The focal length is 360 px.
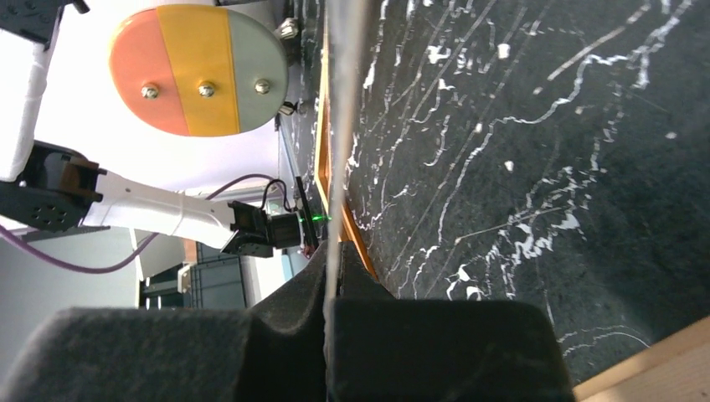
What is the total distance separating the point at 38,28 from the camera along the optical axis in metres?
0.299

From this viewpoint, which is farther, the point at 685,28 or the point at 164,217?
the point at 164,217

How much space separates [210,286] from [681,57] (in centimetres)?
284.3

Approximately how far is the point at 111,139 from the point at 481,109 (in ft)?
2.674

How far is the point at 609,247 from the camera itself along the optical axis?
0.120m

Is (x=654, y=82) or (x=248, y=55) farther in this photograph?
(x=248, y=55)

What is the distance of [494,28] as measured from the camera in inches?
6.13

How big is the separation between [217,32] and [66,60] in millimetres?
346

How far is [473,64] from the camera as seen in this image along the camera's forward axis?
172mm

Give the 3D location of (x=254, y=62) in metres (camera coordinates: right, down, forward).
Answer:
(-0.141, -0.199, 0.505)

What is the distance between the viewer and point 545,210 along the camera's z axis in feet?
0.472

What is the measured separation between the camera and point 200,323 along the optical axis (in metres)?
0.033

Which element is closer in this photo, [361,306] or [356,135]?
[361,306]

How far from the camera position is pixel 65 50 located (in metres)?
0.592

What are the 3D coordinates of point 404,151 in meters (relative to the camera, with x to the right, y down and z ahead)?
(0.034, -0.037, 0.253)

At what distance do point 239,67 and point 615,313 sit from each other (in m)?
0.512

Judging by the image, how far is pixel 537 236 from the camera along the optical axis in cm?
14.9

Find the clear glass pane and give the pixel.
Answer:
(339, 126)
